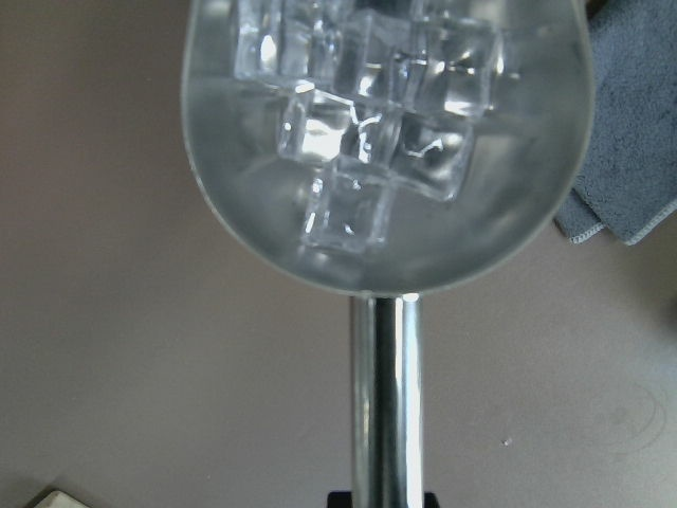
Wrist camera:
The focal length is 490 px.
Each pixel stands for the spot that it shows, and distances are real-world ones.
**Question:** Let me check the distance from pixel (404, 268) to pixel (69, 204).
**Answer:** 23.8 cm

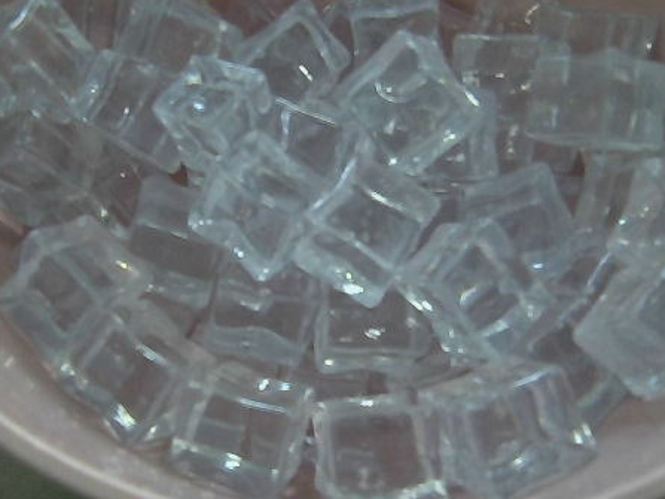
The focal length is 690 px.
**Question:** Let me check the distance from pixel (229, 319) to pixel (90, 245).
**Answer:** 3.7 cm

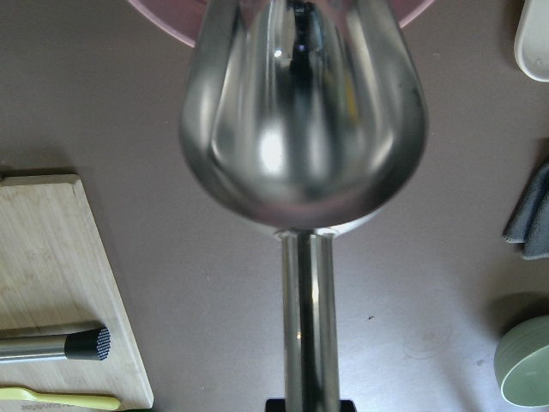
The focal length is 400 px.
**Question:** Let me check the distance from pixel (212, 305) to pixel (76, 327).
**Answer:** 13.9 cm

